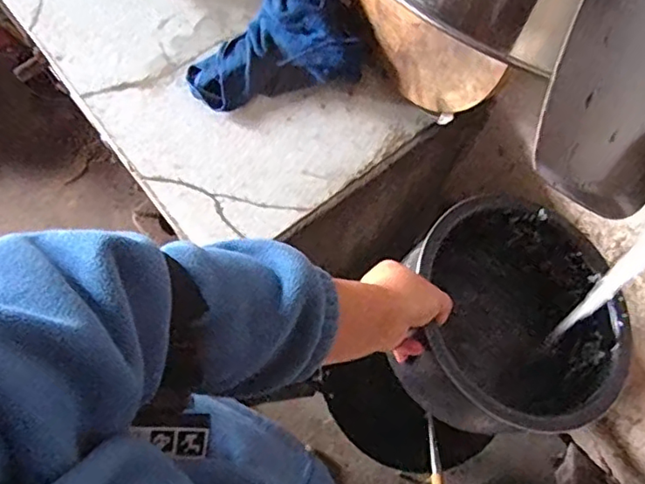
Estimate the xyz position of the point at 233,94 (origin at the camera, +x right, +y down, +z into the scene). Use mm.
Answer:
(-113, -184, 732)

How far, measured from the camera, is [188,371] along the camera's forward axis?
0.328 meters

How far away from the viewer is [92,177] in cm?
157.5

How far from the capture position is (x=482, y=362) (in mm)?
669

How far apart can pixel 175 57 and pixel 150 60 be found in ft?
0.108

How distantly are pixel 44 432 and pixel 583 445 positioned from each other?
1294mm

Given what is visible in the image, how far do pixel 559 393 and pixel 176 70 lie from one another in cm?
59.9

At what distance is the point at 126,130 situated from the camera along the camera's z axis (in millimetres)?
729

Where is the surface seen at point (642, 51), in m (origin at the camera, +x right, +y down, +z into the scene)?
(0.109, -0.065, 0.203)

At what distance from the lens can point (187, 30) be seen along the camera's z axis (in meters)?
0.778

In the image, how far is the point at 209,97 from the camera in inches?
28.98

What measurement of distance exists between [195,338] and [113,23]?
0.608 metres

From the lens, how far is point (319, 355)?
0.387m

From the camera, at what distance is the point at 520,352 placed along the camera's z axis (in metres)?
0.657

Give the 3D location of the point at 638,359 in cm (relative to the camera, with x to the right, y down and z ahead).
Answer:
(45.8, 17.1, 85.5)

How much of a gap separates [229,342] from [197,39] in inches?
21.98

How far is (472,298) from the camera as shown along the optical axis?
2.246 feet
